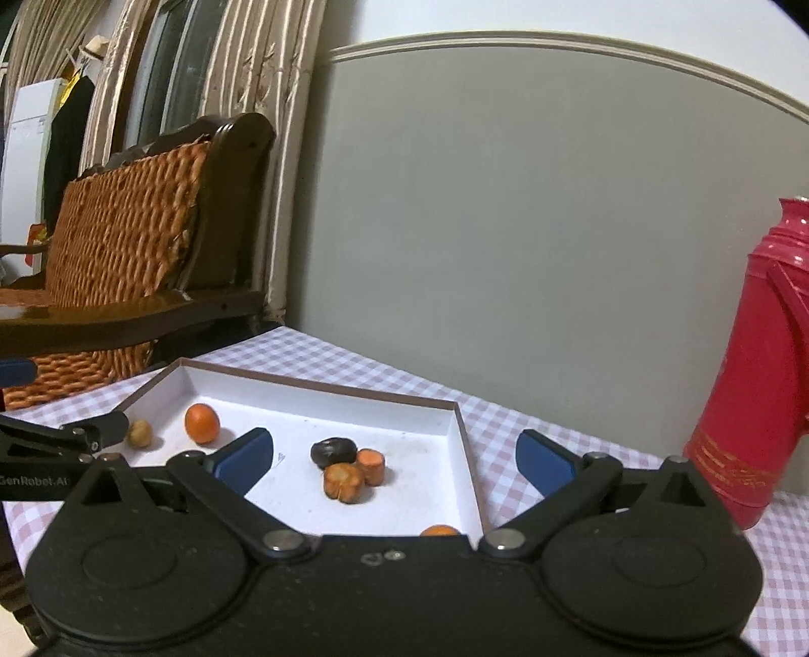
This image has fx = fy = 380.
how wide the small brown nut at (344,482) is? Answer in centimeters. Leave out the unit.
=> 3.4
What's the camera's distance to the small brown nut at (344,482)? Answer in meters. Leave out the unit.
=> 0.294
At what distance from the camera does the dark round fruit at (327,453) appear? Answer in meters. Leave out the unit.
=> 0.319
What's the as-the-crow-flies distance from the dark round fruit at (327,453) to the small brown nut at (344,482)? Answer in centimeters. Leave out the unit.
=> 3.5
